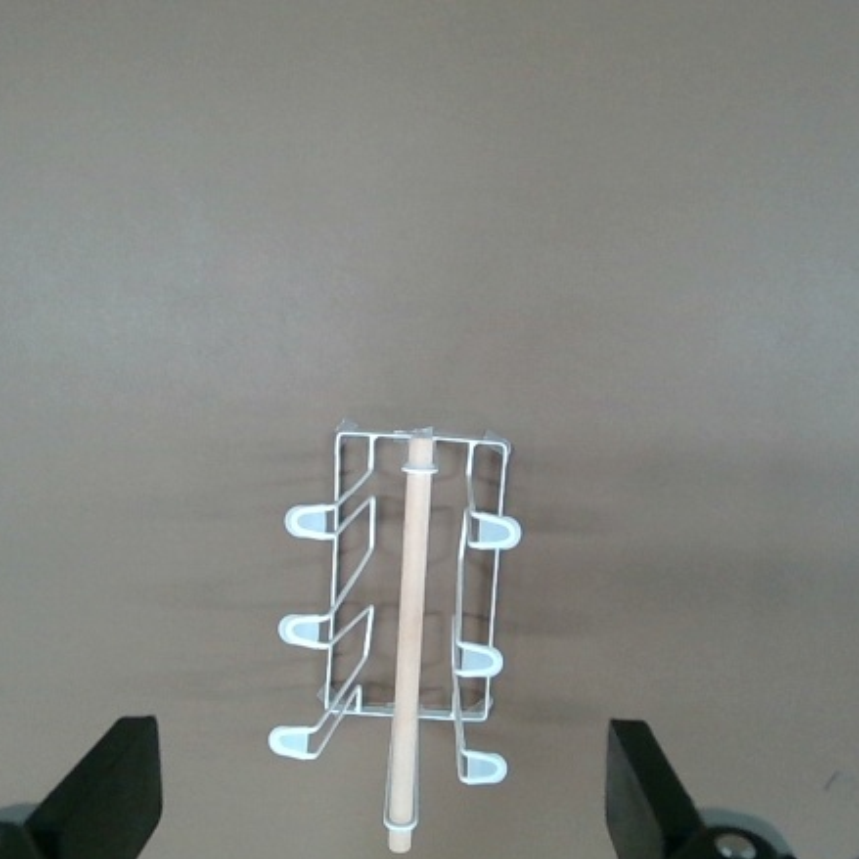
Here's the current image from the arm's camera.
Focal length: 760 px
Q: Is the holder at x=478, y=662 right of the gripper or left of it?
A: I'm going with right.
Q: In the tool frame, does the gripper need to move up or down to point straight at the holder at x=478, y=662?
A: Move the gripper down.
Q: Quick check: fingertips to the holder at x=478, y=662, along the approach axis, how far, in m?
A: Approximately 0.289 m.
